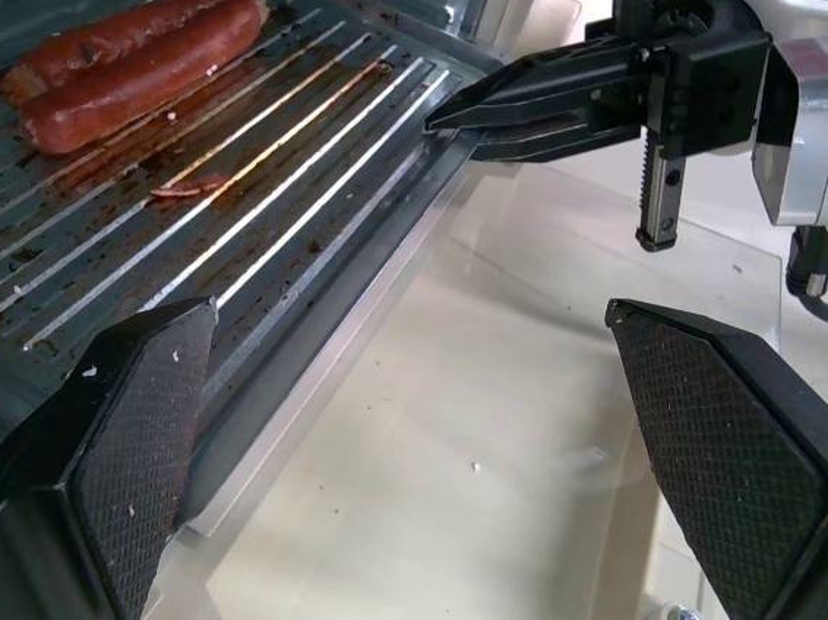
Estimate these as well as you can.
The physical width of the reddish-brown sausage at x=88, y=108 comes out to 22 mm.
